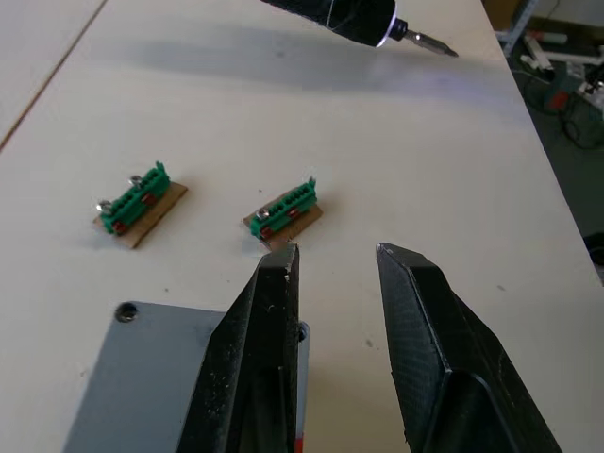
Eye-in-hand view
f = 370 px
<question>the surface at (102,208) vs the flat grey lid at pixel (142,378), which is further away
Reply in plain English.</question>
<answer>Comparing the flat grey lid at pixel (142,378) and the surface at (102,208), the more distant object is the surface at (102,208).</answer>
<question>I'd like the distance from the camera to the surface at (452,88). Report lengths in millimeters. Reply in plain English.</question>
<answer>The surface at (452,88) has a depth from the camera of 324 mm.</answer>
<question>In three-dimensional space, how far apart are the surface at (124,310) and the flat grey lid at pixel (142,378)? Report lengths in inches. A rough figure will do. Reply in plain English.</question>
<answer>The distance separating the surface at (124,310) and the flat grey lid at pixel (142,378) is roughly 1 in.</answer>
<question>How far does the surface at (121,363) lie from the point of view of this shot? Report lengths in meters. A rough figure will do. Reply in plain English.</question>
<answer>The surface at (121,363) is at a depth of 0.12 m.</answer>
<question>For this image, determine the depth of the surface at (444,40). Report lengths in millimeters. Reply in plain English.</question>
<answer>The surface at (444,40) has a depth from the camera of 359 mm.</answer>
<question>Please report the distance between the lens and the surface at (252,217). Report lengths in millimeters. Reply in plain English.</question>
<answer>In this image, the depth of the surface at (252,217) is roughly 209 mm.</answer>
